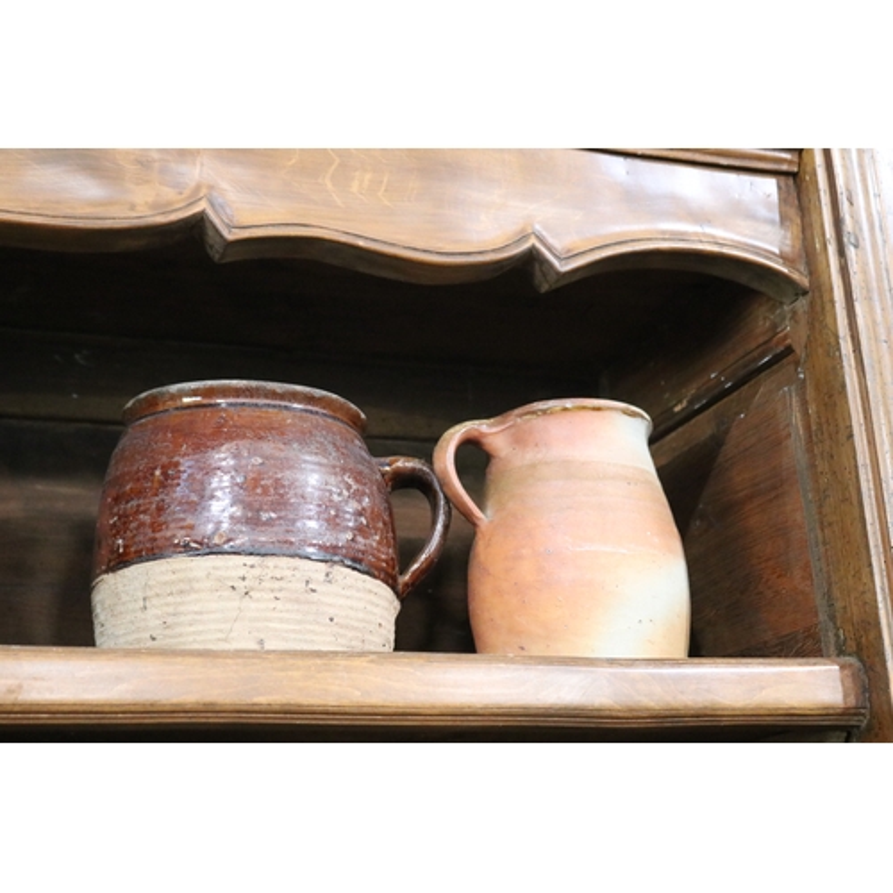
**Question:** Before I go further, how long is the cream unglazed base of crock (meters)? Round it. Return JSON.
**Answer:** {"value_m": 0.2}

**Question:** Between the terracotta jug seen at (254, 524) and the jug handle seen at (438, 513), how far is it (meters)? Round it. Return JSON.
**Answer:** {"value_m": 0.2}

**Question:** How far does the cream unglazed base of crock lie from the point of view of this shot (meters)? Round it. Return JSON.
**Answer:** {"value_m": 1.3}

**Question:** Let me know the depth of the jug handle seen at (438, 513). Answer in meters. Round it. Return JSON.
**Answer:** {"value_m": 1.5}

